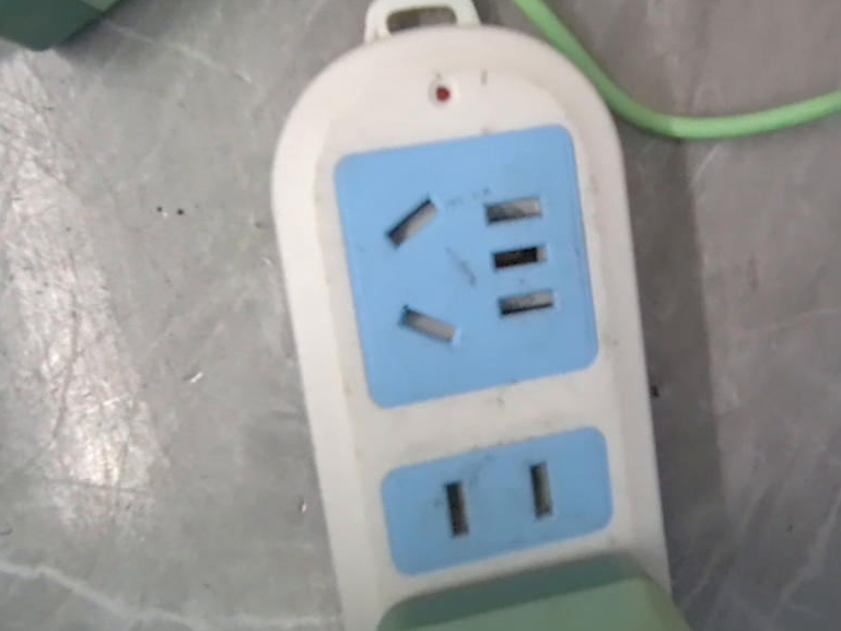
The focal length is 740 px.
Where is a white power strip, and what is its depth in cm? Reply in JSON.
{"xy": [451, 197], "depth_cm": 10.6}
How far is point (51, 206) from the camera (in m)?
0.129
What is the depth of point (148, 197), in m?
0.130
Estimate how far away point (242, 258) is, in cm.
13.3
